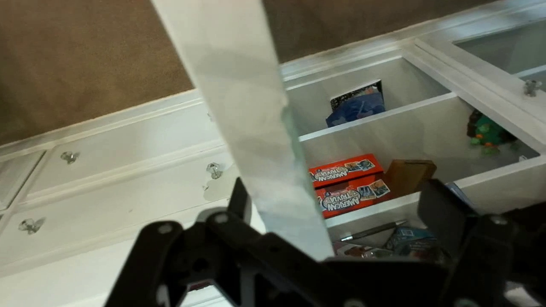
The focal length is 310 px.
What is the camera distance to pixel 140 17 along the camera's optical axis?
92.5 cm

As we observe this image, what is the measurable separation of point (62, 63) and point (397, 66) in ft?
3.51

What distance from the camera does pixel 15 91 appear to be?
0.98 metres

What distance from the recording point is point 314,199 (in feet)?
0.43

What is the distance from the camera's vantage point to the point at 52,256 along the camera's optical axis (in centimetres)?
62.5

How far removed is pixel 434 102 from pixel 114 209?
0.83 meters

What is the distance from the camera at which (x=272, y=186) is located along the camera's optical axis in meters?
0.12

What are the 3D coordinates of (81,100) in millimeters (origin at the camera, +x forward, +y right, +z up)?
(1036, -639, 179)

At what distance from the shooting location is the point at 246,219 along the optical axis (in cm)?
13.3

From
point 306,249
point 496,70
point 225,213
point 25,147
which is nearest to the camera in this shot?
point 225,213

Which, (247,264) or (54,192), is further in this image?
(54,192)

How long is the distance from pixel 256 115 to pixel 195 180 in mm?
650

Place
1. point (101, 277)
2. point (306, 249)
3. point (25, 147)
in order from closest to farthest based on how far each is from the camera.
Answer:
point (306, 249), point (101, 277), point (25, 147)

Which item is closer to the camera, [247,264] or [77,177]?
[247,264]

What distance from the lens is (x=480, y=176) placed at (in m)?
0.61

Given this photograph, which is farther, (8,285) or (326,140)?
(326,140)

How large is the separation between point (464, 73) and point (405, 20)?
0.36 meters

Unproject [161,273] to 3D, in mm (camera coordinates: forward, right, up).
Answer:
(88, -32, -33)

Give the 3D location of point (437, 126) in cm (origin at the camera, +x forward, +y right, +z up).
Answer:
(86.9, 45.2, 7.9)

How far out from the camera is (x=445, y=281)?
77 millimetres

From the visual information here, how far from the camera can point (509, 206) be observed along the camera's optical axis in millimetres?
666

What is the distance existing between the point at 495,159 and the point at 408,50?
1.432 ft

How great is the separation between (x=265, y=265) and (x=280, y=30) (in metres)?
1.03
